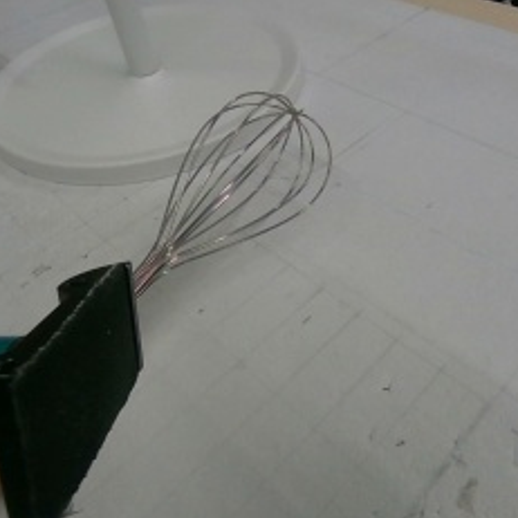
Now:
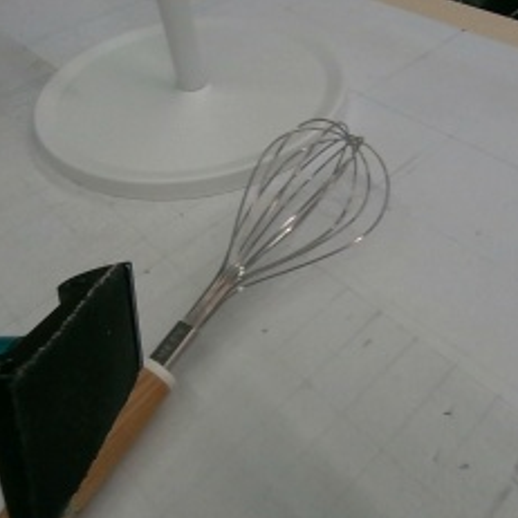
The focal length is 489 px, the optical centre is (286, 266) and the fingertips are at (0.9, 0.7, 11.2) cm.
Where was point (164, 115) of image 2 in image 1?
[114, 101]
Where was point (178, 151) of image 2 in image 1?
[123, 135]
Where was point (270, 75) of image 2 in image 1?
[222, 57]
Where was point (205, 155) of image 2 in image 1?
[149, 138]
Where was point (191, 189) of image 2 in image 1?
[134, 172]
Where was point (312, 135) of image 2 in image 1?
[252, 109]
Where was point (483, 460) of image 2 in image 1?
[420, 436]
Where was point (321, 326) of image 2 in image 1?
[258, 304]
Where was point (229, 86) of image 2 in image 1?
[182, 70]
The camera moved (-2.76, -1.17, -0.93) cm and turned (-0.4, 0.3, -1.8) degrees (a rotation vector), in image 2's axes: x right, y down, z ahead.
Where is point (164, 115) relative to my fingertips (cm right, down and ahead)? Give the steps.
Match in image 1: (114, 101)
Lens distortion: small
Corrected for the turn = (114, 101) rotated by (0.4, -0.3, 1.8) degrees = (116, 91)
Shift in x = 116 - 164 = -48 px
Pixels from centre = 116 - 286 = -170 px
Depth = (focal length * move right - pixels from centre * move ahead) / shift = (489 * (-2.76) - (-170) * (-0.93)) / (-48) = (-1349.64 - 158.1) / (-48) = -1507.74 / (-48) = 31.4 cm
Right of the camera = (x - centre x) * depth / focal length = (164 - 286) * 31.4 / 489 = -7.8 cm
Down from the camera = (y - centre y) * depth / focal length = (115 - 266) * 31.4 / 489 = -9.7 cm
Offset = (right, down, depth) - fingertips = (-7.8, -9.7, 31.4) - (0.9, 0.7, 11.2) = (-8.7, -10.4, 20.2) cm
Between the fingers? no
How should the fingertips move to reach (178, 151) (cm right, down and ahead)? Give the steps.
Match in image 1: (123, 135)
Lens distortion: small
Corrected for the turn = (123, 135) rotated by (0.4, -0.3, 1.8) degrees = (124, 126)
Shift in x = 124 - 178 = -54 px
Pixels from centre = 124 - 286 = -162 px
Depth = (focal length * move right - pixels from centre * move ahead) / shift = (489 * (-2.76) - (-162) * (-0.93)) / (-54) = (-1349.64 - 150.66) / (-54) = -1500.3 / (-54) = 27.8 cm
Right of the camera = (x - centre x) * depth / focal length = (178 - 286) * 27.8 / 489 = -6.1 cm
Down from the camera = (y - centre y) * depth / focal length = (151 - 266) * 27.8 / 489 = -6.5 cm
Offset = (right, down, depth) - fingertips = (-6.1, -6.5, 27.8) - (0.9, 0.7, 11.2) = (-7.0, -7.2, 16.6) cm
Between the fingers? no
